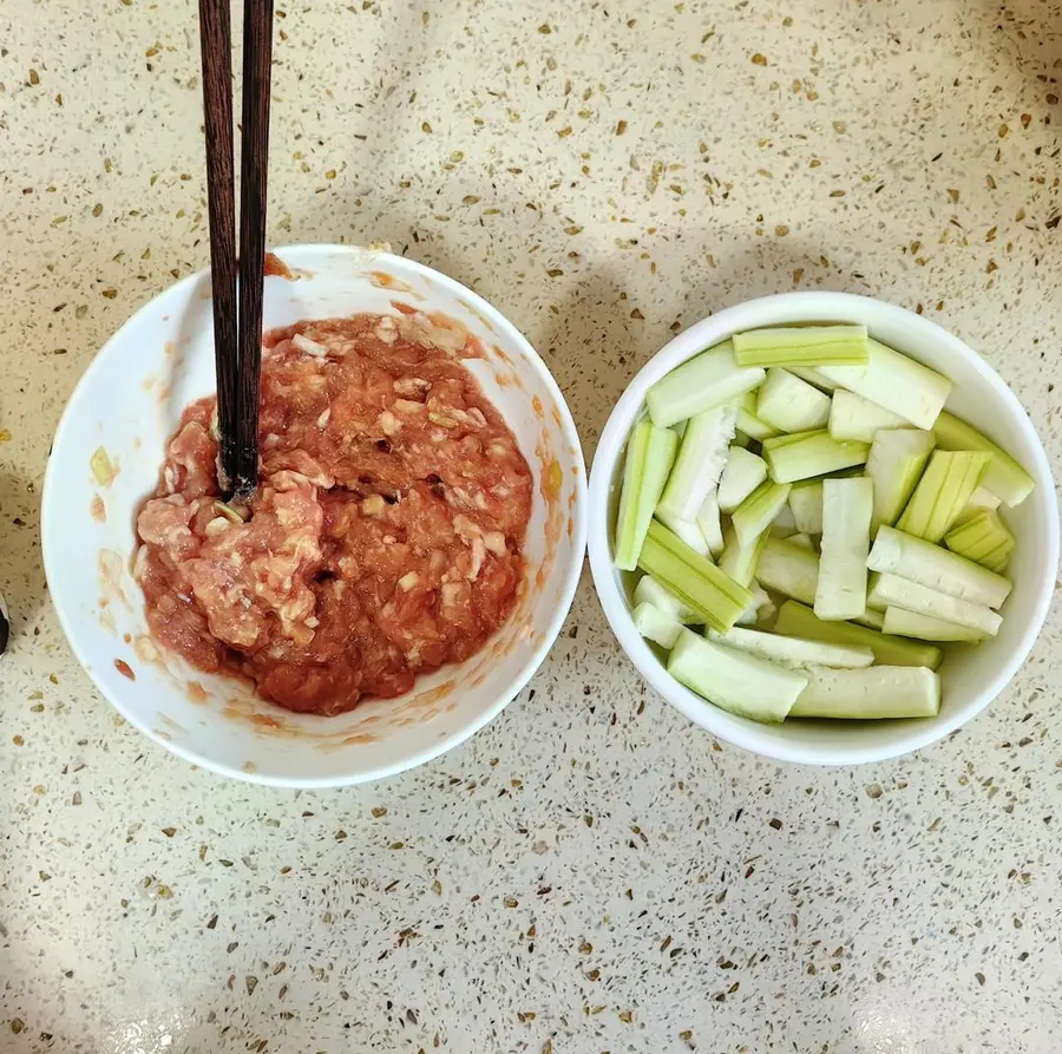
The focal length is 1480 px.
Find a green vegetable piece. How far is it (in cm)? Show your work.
Pixel: (856, 637)
Endpoints: (778, 615), (941, 661)
Size in the image = √((941 - 778)² + (661 - 615)²) = 169 px
Physical size ≈ 5.7 cm
Depth = focal length · physical size / size in the image = 1480 · 5.7 / 169 = 49.9 cm
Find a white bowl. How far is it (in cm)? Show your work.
Pixel: (136, 449)
Endpoints: (41, 529), (584, 529)
Size in the image = 584 - 41 = 543 px
Physical size ≈ 17.6 cm
Depth = focal length · physical size / size in the image = 1480 · 17.6 / 543 = 48.0 cm
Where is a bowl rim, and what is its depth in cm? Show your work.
Pixel: (526, 667)
Endpoints: (54, 606), (583, 459)
Size in the image = √((583 - 54)² + (606 - 459)²) = 549 px
Physical size ≈ 17.3 cm
Depth = focal length · physical size / size in the image = 1480 · 17.3 / 549 = 46.6 cm
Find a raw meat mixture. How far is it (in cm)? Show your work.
Pixel: (341, 519)
Endpoints: (200, 668), (472, 378)
Size in the image = √((472 - 200)² + (668 - 378)²) = 398 px
Physical size ≈ 13.3 cm
Depth = focal length · physical size / size in the image = 1480 · 13.3 / 398 = 49.5 cm
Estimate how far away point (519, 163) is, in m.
0.533
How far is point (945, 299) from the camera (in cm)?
53.3
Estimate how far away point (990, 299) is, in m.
0.533
